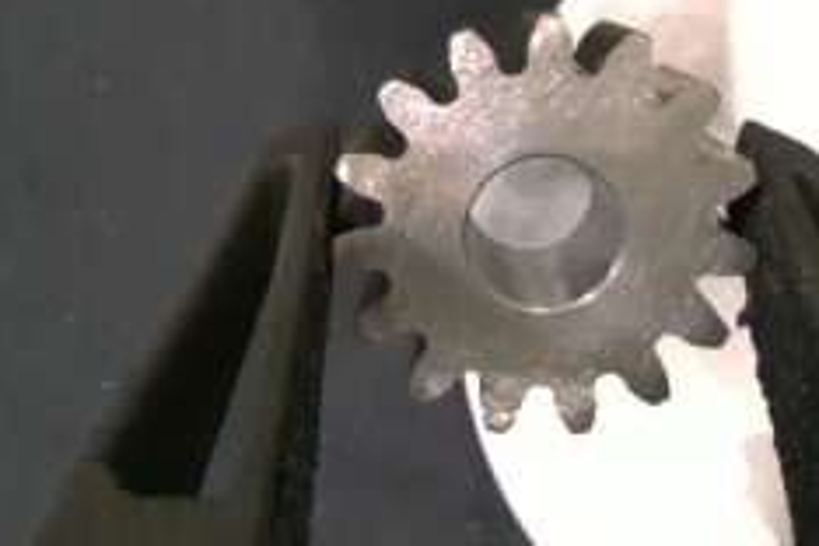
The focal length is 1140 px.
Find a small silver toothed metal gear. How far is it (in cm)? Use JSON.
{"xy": [544, 246], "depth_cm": 11.9}
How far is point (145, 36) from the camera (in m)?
0.164
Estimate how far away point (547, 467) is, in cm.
16.9
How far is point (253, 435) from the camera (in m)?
0.081
